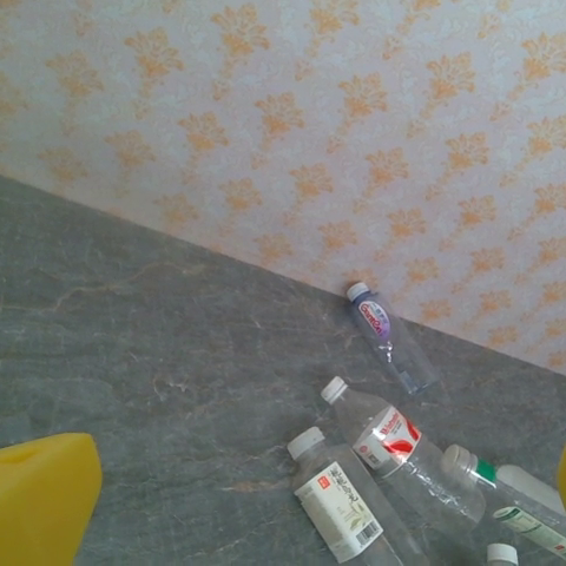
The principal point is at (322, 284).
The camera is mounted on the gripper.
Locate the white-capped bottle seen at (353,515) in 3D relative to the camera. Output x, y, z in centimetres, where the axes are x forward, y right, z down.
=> [45.2, 3.0, 22.7]
